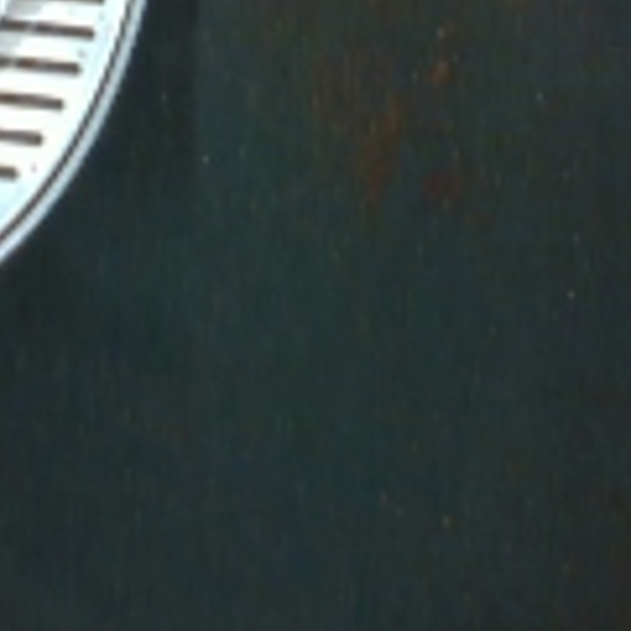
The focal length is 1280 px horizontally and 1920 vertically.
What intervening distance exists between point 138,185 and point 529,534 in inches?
4.43

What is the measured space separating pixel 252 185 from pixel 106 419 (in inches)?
2.08

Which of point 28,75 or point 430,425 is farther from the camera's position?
point 430,425

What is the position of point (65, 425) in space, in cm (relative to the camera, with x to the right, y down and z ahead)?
(-6.2, 1.8, 31.5)

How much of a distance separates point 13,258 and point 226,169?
0.179 feet

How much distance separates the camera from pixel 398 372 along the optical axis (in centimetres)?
31.9

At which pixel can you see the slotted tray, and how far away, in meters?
(7, 127), 0.290 meters

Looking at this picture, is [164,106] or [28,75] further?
[164,106]

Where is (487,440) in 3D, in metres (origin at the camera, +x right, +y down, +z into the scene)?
(0.043, 0.021, 0.320)

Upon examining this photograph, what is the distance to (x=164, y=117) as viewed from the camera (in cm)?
31.6

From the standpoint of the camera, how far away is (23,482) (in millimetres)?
315

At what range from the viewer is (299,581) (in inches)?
12.52

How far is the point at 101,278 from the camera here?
31.5 centimetres

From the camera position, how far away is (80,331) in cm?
31.5

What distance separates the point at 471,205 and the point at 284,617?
0.082 meters

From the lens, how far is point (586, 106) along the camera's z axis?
1.053 ft

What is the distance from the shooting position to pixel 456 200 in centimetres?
32.0
